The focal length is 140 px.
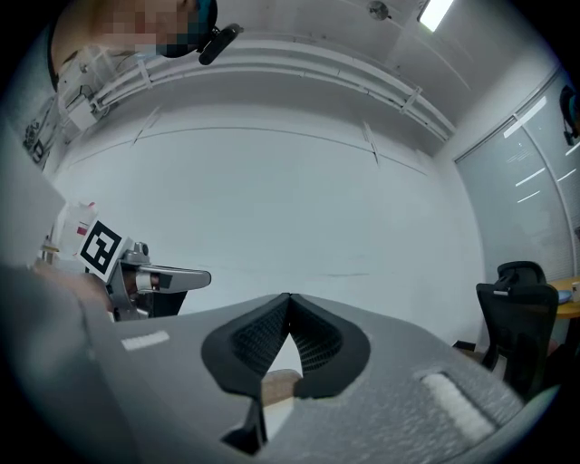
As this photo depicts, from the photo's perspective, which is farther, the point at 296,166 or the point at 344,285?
the point at 296,166

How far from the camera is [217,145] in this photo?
849 millimetres

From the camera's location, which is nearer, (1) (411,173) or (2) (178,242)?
(2) (178,242)

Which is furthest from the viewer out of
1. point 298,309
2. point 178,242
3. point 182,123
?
point 182,123

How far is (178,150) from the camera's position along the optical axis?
2.625 feet

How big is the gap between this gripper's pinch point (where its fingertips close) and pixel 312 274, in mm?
646

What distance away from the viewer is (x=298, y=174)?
86.5 centimetres

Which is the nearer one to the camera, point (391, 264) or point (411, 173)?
point (391, 264)

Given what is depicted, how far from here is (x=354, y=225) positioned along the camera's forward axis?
82.3 cm

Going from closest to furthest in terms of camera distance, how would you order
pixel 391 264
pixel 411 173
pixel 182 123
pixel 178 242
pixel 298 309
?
1. pixel 298 309
2. pixel 178 242
3. pixel 391 264
4. pixel 182 123
5. pixel 411 173

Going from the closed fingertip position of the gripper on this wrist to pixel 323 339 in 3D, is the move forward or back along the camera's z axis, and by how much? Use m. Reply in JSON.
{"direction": "back", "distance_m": 0.038}

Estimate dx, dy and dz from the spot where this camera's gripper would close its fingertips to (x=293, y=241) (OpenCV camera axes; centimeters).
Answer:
(2.2, 1.5, 64.0)

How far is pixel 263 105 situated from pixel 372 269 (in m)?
1.68

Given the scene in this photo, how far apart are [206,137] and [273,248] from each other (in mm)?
1017

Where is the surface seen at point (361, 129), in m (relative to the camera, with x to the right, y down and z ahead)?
(0.751, -1.065, 1.170)

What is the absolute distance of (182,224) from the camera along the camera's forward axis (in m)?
0.68

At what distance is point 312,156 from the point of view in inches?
36.41

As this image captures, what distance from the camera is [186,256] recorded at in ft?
2.10

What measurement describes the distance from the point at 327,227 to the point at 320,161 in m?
0.49

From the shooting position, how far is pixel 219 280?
638mm

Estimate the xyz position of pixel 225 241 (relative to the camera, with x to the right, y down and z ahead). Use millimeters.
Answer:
(-352, 67, 695)

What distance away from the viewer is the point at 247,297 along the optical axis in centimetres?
63.4

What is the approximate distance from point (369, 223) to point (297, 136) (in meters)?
0.85

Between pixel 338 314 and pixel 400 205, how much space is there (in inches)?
48.86

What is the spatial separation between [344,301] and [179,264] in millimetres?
942

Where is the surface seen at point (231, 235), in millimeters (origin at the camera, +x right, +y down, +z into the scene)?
(-320, 33, 709)

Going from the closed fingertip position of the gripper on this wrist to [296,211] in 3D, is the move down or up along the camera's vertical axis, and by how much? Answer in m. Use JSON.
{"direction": "up", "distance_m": 0.156}
